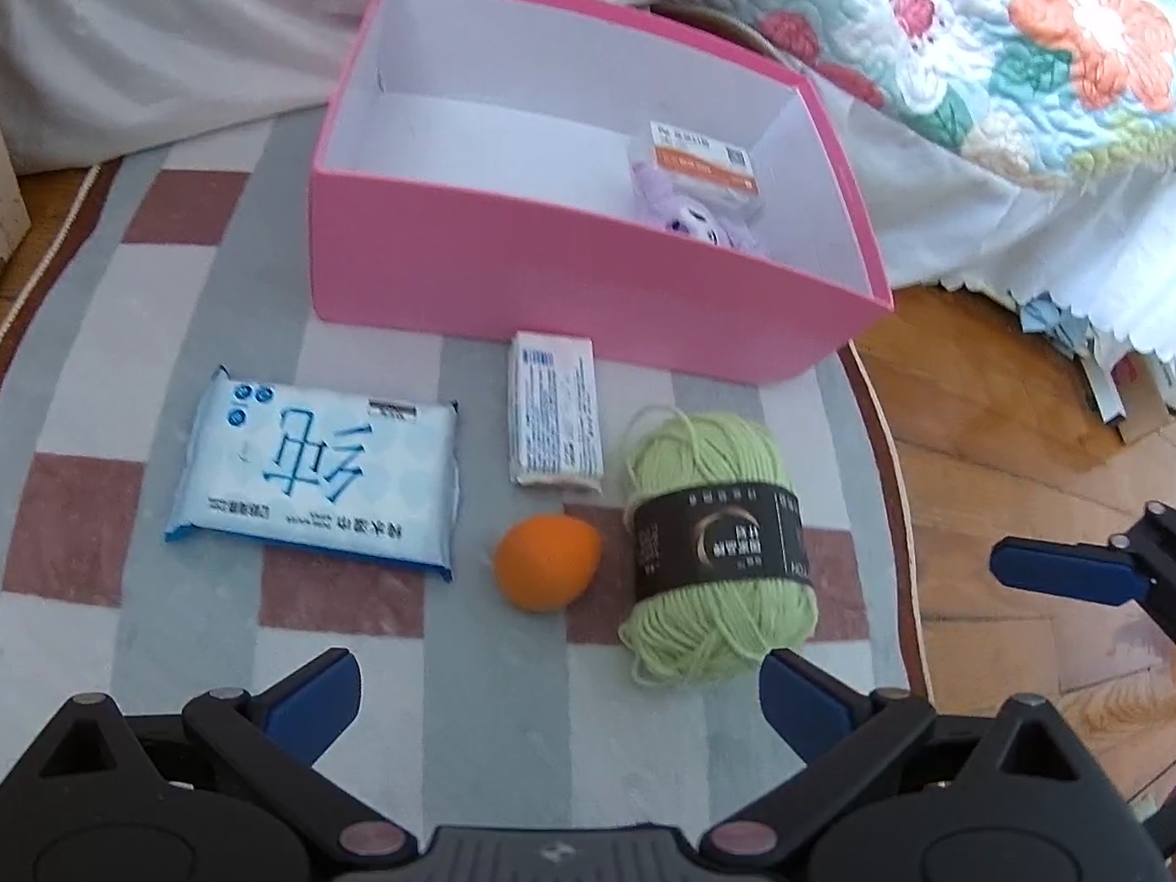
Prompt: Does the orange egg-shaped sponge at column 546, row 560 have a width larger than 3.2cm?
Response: Yes.

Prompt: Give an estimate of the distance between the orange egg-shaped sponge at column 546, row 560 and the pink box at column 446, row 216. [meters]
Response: Roughly 0.144m.

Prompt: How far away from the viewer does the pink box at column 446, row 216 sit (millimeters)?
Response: I'd estimate 231mm.

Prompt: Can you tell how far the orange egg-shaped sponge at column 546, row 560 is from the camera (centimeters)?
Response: Depth: 25.4cm.

